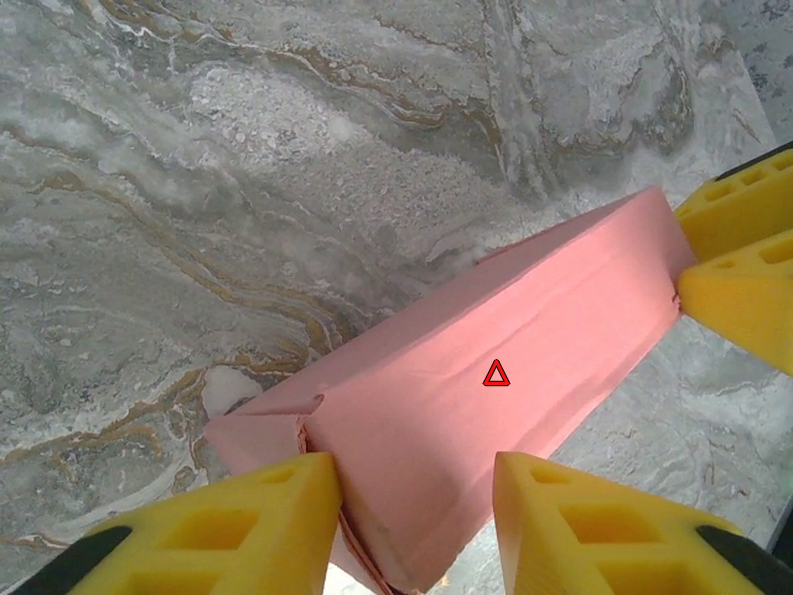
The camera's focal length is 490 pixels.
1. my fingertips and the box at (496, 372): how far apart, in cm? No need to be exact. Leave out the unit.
3
